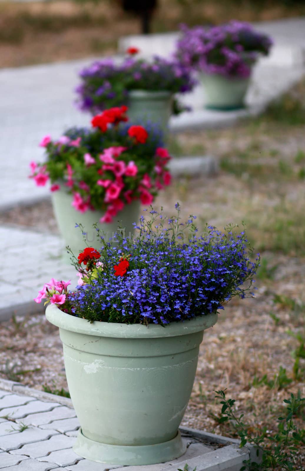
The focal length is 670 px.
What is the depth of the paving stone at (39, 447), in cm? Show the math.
Edge pixels: (19, 454), (73, 437)
Actual size ≈ 24.4 cm
Apparent size = √((73 − 19)² + (454 − 437)²) = 57 px
Depth = focal length × actual size / apparent size = 670 × 24.4 / 57 = 286.8 cm
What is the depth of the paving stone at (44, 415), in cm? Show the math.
Edge pixels: (23, 422), (73, 410)
Actual size ≈ 24.6 cm
Apparent size = √((73 − 23)² + (422 − 410)²) = 51 px
Depth = focal length × actual size / apparent size = 670 × 24.6 / 51 = 323.2 cm
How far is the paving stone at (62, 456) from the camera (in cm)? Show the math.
Edge pixels: (39, 460), (75, 453)
Actual size ≈ 15.0 cm
Apparent size = √((75 − 39)² + (460 − 453)²) = 37 px
Depth = focal length × actual size / apparent size = 670 × 15.0 / 37 = 271.6 cm
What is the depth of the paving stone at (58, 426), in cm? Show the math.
Edge pixels: (41, 427), (78, 422)
Actual size ≈ 17.0 cm
Apparent size = √((78 − 41)² + (427 − 422)²) = 37 px
Depth = focal length × actual size / apparent size = 670 × 17.0 / 37 = 307.8 cm
